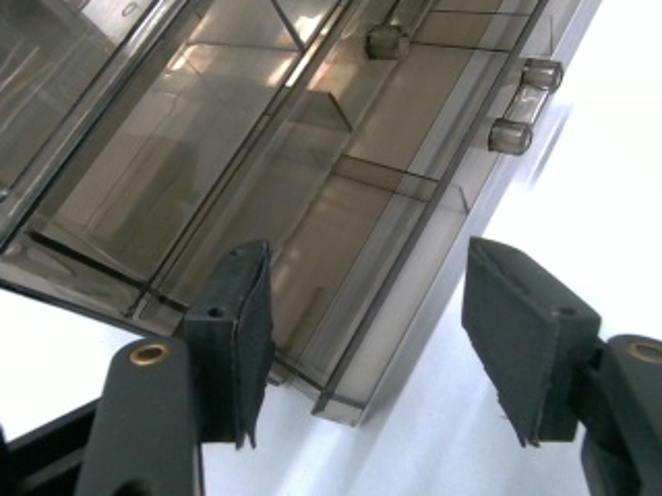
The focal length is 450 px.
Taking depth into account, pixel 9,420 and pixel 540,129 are 10 inches apart.
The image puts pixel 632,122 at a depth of 6 inches.
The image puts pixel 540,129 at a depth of 6 inches.
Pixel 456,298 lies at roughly 6 inches from the camera.
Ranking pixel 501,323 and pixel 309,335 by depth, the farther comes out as pixel 309,335.
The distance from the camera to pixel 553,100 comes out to 6 inches.
